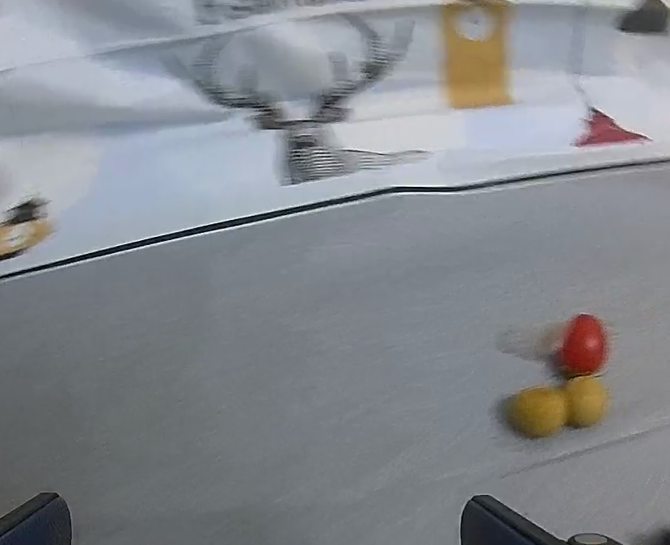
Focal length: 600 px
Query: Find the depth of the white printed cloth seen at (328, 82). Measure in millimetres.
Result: About 476 millimetres from the camera.
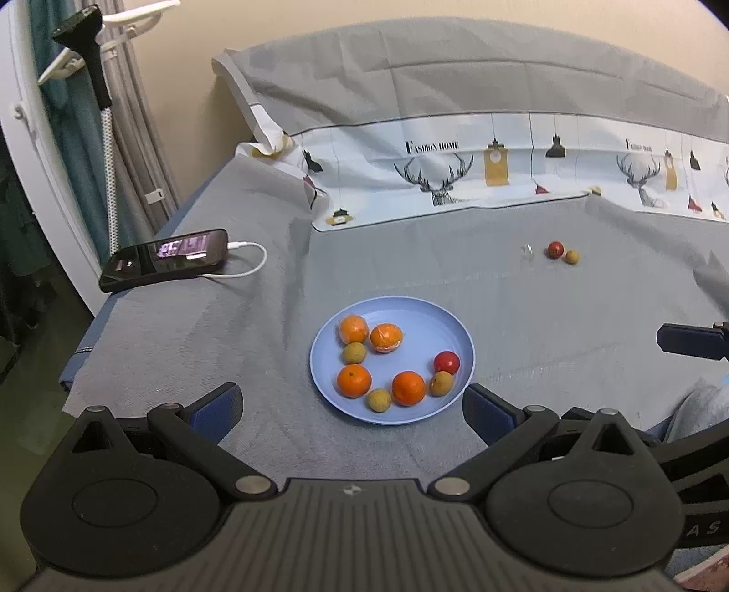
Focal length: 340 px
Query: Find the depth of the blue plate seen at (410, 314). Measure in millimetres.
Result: About 462 millimetres from the camera.
